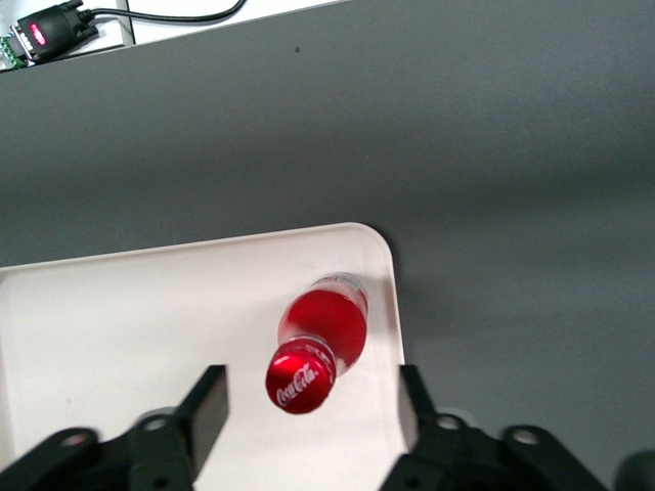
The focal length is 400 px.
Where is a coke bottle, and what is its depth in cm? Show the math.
Location: (323, 321)
Opposite edges: (284, 315), (348, 367)
Apparent size = √((348 − 284)² + (367 − 315)²) = 82 px
Real size ≈ 4.5 cm
Distance from the camera = focal length × real size / apparent size = 400 × 4.5 / 82 = 22.0 cm
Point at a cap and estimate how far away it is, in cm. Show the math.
Location: (301, 373)
Opposite edges: (283, 409), (317, 341)
Apparent size = √((317 − 283)² + (409 − 341)²) = 76 px
Real size ≈ 2.9 cm
Distance from the camera = focal length × real size / apparent size = 400 × 2.9 / 76 = 15.3 cm
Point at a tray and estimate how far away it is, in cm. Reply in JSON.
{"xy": [107, 337], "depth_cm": 35.2}
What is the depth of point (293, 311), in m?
0.219
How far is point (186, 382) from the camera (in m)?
0.347
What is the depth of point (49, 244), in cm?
35.4
